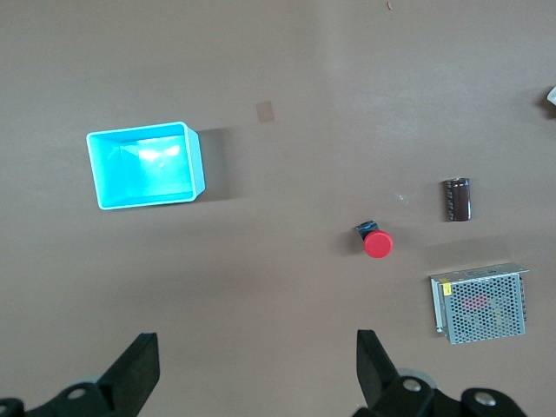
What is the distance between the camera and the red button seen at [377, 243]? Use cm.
45.3 cm
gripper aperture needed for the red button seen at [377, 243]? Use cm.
3.8 cm
